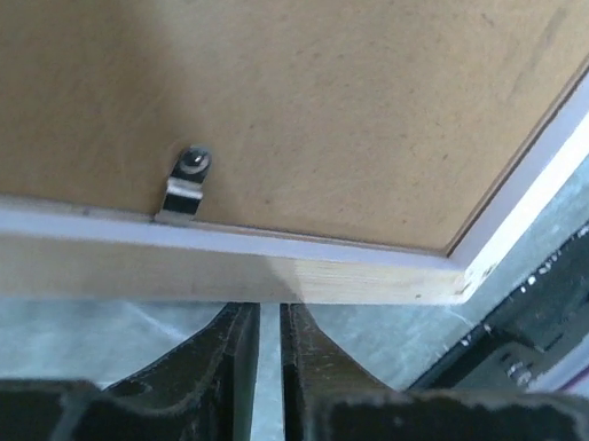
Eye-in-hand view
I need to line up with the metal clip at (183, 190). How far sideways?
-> left 18mm
